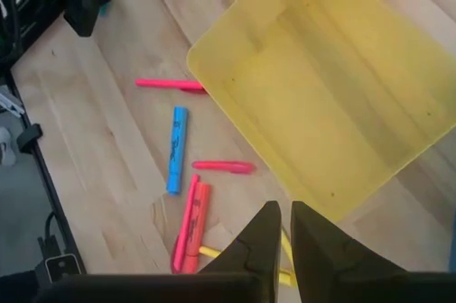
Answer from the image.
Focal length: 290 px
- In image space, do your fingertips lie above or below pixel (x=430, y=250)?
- above
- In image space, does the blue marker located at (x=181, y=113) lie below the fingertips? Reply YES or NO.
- NO
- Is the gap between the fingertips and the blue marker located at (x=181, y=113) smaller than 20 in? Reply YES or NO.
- YES
